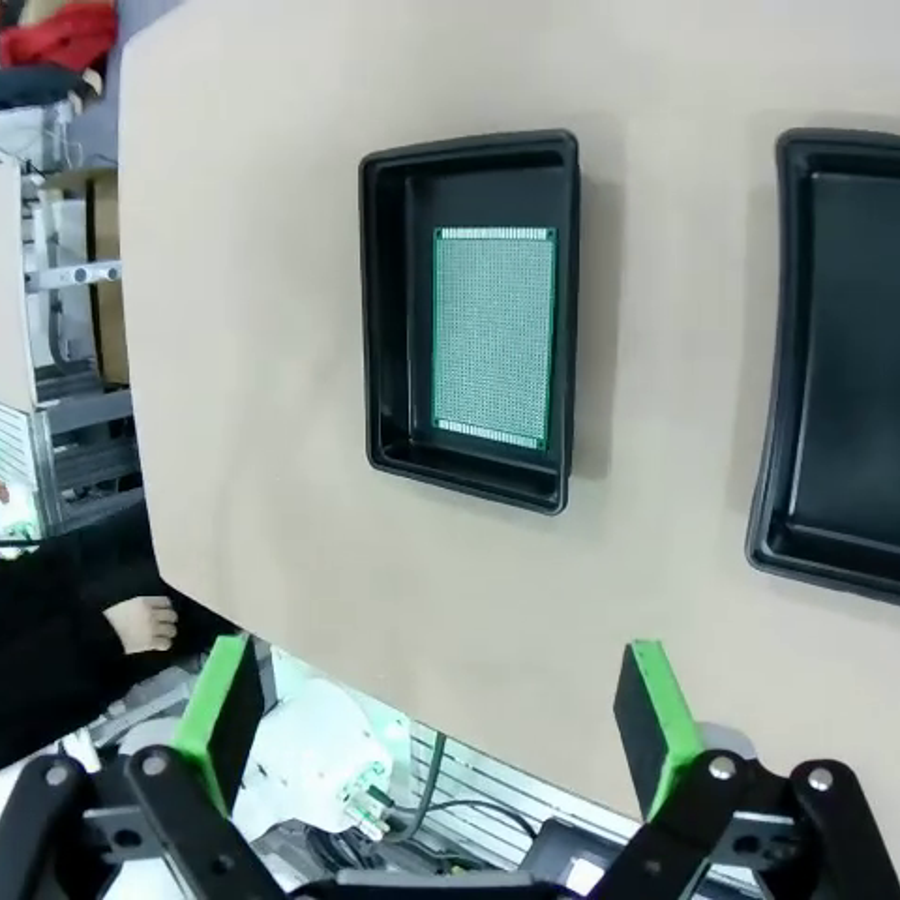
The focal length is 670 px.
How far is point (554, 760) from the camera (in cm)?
41.3
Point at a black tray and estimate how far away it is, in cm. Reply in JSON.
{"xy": [497, 195], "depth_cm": 34.1}
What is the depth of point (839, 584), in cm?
24.5
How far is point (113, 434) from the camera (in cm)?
209.1
